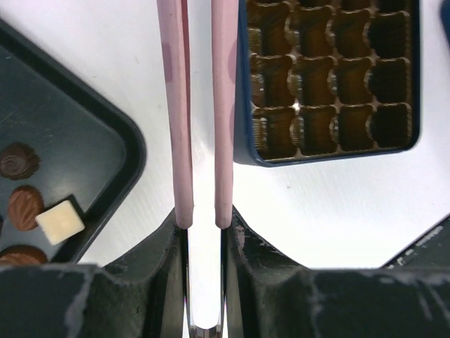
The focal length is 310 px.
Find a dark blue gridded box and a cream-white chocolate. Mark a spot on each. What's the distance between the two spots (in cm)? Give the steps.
Dark blue gridded box: pixel (328, 84), depth: about 28.0 cm
Cream-white chocolate: pixel (58, 221), depth: about 23.6 cm
Offset across the image: about 25.7 cm
Depth offset = 28.0 - 23.6 = 4.4 cm
Distance = sqrt(offset across the image^2 + depth offset^2) = sqrt(25.7^2 + 4.4^2) = 26.1 cm
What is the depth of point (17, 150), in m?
0.228
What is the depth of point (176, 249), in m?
0.090
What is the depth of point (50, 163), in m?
0.247
